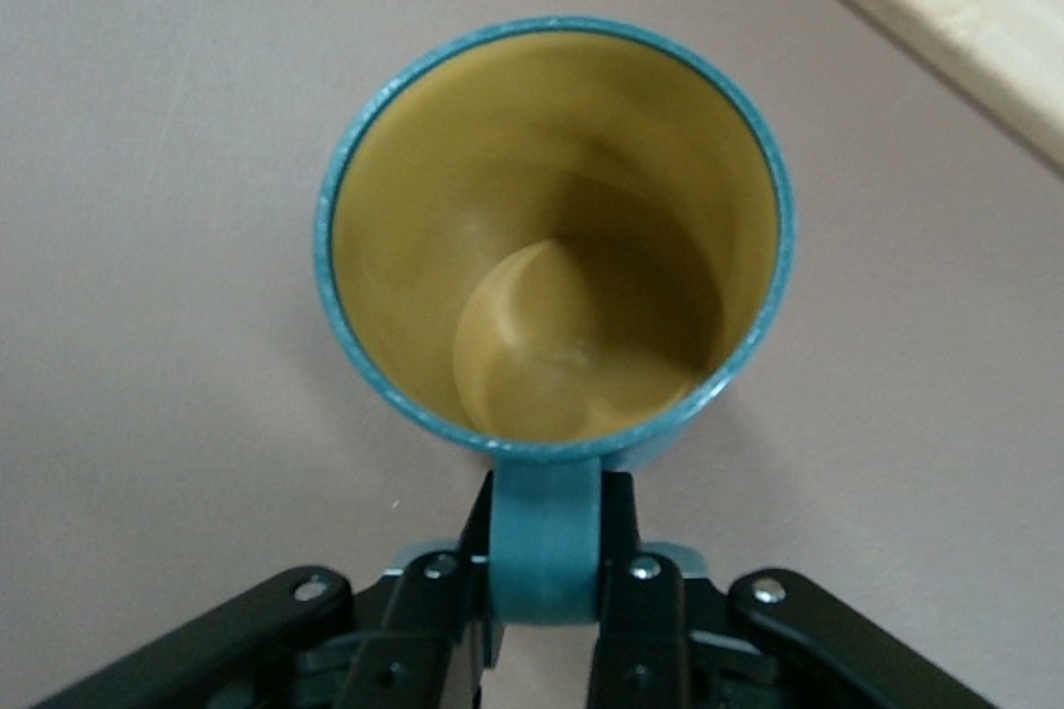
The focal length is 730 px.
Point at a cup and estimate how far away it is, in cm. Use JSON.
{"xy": [557, 213], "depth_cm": 18.2}
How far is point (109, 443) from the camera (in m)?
0.21
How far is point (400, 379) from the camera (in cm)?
12.8
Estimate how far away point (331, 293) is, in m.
0.11
